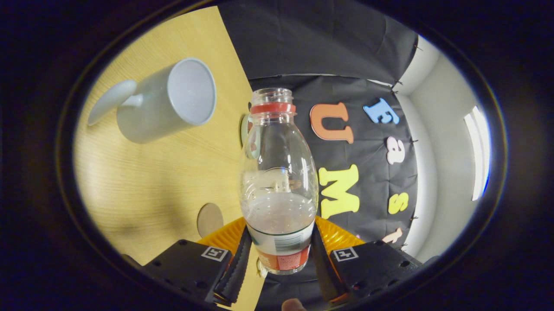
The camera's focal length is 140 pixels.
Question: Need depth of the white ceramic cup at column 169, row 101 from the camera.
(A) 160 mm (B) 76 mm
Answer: B

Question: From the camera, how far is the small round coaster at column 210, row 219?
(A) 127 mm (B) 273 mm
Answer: B

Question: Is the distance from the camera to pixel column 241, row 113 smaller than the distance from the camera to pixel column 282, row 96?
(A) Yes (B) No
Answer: B

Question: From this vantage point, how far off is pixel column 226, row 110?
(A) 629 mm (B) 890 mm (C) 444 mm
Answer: C

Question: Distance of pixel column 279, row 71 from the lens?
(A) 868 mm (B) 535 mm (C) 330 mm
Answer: A

